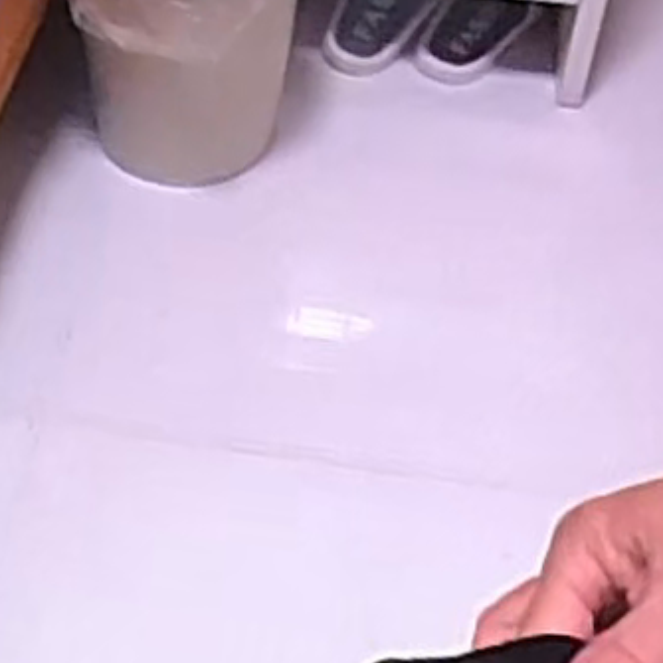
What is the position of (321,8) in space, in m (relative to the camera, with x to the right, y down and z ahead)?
(-0.009, -0.328, 1.378)

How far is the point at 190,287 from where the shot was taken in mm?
1371

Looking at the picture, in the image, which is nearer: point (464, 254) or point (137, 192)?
point (137, 192)

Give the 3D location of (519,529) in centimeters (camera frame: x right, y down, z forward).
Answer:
(15.2, 15.9, 115.3)

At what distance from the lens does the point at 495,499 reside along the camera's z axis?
1.153 meters

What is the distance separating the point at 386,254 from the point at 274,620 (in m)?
0.468

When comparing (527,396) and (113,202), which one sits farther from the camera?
(527,396)

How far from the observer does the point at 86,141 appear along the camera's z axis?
123.5cm

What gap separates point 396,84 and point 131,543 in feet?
1.881

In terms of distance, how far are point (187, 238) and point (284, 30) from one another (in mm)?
263

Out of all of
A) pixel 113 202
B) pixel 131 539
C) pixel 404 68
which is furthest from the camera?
pixel 404 68

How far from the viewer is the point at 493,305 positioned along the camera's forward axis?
151.3 cm

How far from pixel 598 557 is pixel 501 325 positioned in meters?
1.058

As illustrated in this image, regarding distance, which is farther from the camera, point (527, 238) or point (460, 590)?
point (527, 238)

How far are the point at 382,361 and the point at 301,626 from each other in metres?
0.448

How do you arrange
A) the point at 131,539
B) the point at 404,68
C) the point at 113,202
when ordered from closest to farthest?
the point at 131,539 < the point at 113,202 < the point at 404,68

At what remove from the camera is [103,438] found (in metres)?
1.115

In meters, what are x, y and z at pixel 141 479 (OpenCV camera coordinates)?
(-0.153, 0.119, 1.117)

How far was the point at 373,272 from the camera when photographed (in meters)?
1.473

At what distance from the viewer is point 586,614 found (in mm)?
475

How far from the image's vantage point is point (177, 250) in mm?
1346

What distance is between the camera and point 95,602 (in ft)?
3.620

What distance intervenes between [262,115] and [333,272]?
0.240 m
